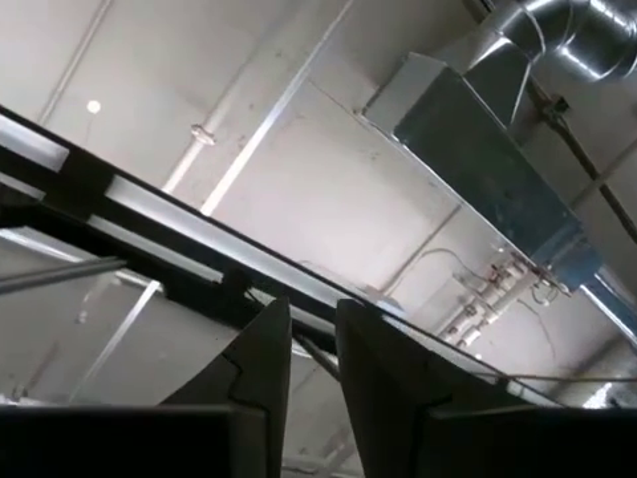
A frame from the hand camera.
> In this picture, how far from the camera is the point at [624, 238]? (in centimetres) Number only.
180.4
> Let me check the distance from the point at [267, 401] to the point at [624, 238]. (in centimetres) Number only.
211.5
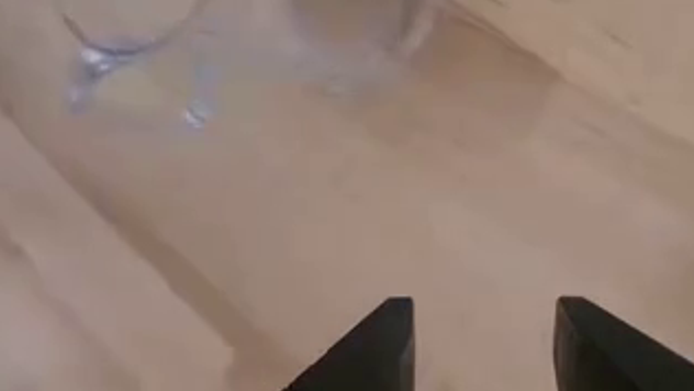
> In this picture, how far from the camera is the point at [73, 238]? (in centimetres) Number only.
32.5
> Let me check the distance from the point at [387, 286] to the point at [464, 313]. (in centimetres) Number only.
2.8
